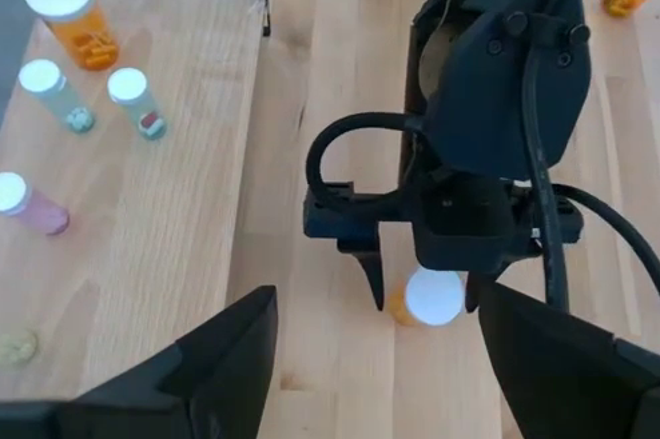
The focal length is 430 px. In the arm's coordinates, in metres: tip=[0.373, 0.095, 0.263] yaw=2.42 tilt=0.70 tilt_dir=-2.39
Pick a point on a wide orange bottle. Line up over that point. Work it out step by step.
Wide orange bottle: at (67, 16)
Spot straight below the gripper: (331, 357)
Gap right in the image ≈ -0.201 m
Gap up in the image ≈ 0.230 m
Image right, in the arm's axes = (cos(yaw), sin(yaw)) = (cos(2.42), sin(2.42)) = (-0.751, 0.661)
Image up, in the arm's axes = (-sin(yaw), cos(yaw)) = (-0.661, -0.751)
Move = gap right · image right + gap up · image up = -0.201 · (-0.751, 0.661) + 0.230 · (-0.661, -0.751) = (-0.001, -0.306) m
New position = tip + move = (0.373, 0.095) + (-0.001, -0.306) = (0.372, -0.211) m
Length of the move = √((-0.001)² + (-0.306)²) = 0.306 m
Lined up already (within 0.02 m)? 0.306 ≥ 0.02, so no
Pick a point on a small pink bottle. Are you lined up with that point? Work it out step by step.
Small pink bottle: at (11, 198)
Spot straight below the gripper: (331, 357)
Gap right in the image ≈ -0.209 m
Gap up in the image ≈ 0.089 m
Image right, in the arm's axes = (cos(yaw), sin(yaw)) = (cos(2.42), sin(2.42)) = (-0.751, 0.661)
Image up, in the arm's axes = (-sin(yaw), cos(yaw)) = (-0.661, -0.751)
Move = gap right · image right + gap up · image up = -0.209 · (-0.751, 0.661) + 0.089 · (-0.661, -0.751) = (0.098, -0.205) m
New position = tip + move = (0.373, 0.095) + (0.098, -0.205) = (0.471, -0.110) m
Length of the move = √(0.098² + (-0.205)²) = 0.227 m
Lined up (within 0.02 m)? 0.227 ≥ 0.02, so no
